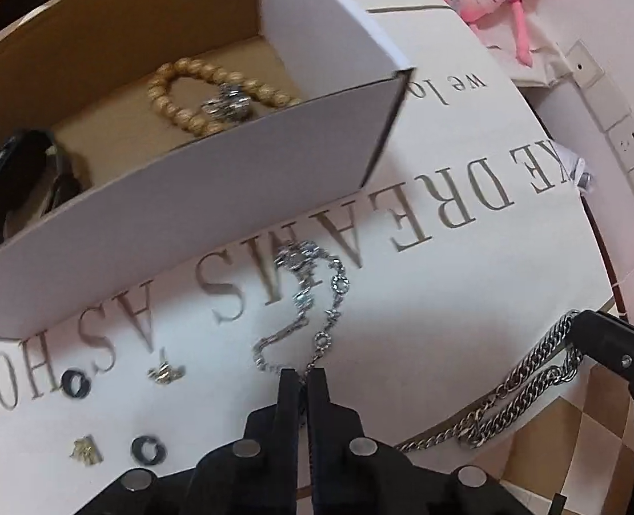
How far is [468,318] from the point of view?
13.9 cm

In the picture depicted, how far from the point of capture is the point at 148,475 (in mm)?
60

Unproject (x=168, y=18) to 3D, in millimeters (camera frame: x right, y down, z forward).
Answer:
(-72, -123, 135)

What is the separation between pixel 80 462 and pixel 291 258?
132 millimetres

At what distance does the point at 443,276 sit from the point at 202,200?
101mm

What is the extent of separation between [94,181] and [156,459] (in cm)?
13.0

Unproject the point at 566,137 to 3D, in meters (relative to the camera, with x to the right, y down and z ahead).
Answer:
(0.550, -0.275, 0.597)

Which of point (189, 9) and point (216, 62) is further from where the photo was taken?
point (216, 62)

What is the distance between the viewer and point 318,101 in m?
0.079

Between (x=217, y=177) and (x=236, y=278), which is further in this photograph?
(x=236, y=278)

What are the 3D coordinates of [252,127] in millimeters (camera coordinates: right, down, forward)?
(-15, -31, 78)

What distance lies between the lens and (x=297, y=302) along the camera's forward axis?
0.444ft

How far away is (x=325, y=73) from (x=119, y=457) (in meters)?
0.179

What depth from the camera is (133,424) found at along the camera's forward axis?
116 mm

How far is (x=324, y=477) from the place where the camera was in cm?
6.9

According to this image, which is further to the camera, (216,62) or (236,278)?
(216,62)

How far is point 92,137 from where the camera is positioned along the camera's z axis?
0.483ft

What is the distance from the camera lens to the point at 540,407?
0.131m

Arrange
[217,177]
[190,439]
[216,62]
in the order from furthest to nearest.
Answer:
[216,62] > [190,439] > [217,177]

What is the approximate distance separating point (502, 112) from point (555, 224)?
72 mm

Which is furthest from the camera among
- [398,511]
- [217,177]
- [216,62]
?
[216,62]

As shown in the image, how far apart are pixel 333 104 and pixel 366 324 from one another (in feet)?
0.278

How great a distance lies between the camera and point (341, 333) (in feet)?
0.438
